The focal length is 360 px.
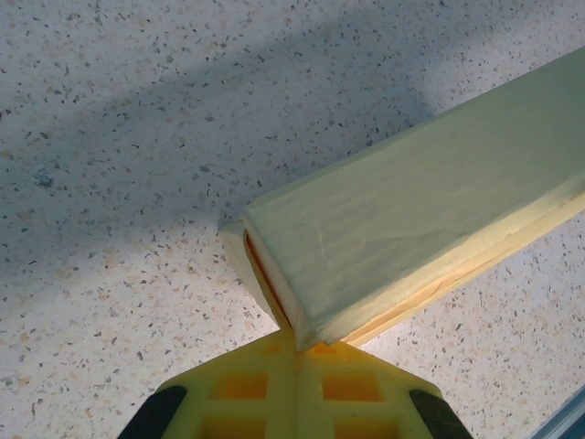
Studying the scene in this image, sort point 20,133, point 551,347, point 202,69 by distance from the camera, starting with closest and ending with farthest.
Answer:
1. point 20,133
2. point 202,69
3. point 551,347

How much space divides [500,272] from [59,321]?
0.853 feet

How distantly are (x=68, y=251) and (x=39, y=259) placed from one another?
0.039 ft

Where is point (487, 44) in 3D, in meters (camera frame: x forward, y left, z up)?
(0.241, -0.134, 0.120)

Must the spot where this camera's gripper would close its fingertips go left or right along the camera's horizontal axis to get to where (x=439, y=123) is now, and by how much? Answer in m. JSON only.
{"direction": "right", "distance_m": 0.038}

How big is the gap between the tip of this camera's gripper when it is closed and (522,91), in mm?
100

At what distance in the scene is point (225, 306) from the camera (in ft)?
0.61

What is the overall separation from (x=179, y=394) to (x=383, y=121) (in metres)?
0.19

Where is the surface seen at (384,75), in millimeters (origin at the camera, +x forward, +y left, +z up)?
(216, -56, 88)

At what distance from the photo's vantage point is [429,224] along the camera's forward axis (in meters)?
0.08

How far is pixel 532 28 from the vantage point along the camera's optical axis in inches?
9.99

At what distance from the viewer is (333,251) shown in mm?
77

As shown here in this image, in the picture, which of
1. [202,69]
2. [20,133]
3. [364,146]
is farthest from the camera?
[364,146]

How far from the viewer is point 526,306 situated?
0.24 meters

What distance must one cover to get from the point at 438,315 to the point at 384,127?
0.399 feet

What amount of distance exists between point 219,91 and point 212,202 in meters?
0.06

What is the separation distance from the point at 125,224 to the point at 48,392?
0.08m

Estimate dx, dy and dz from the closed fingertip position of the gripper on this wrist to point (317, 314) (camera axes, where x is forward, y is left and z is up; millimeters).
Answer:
(-23, -4, 15)

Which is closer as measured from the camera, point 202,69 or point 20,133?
point 20,133

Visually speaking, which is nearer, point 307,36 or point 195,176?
point 195,176

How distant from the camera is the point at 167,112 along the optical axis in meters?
0.18

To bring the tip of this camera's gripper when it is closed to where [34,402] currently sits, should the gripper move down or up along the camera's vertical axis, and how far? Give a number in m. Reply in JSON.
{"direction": "down", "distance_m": 0.048}

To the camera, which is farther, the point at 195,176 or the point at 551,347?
the point at 551,347

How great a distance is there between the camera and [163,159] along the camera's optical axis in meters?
0.18

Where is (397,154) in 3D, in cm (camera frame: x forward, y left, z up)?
(8.9, -2.6, 1.6)

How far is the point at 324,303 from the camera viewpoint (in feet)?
0.23

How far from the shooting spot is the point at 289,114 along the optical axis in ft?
0.65
